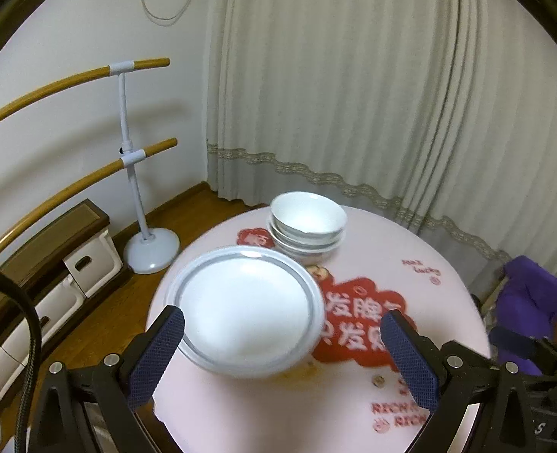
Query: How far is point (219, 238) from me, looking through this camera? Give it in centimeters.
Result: Roughly 45.2 centimeters from the viewpoint.
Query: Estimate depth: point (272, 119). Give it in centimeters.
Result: That's 137.3 centimeters.
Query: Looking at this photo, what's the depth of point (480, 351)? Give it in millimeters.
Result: Roughly 273 millimeters from the viewpoint.
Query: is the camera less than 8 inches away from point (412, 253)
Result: nope
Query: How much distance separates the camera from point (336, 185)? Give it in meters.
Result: Its depth is about 1.384 meters.
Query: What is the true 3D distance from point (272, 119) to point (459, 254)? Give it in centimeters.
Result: Around 141.1 centimeters.
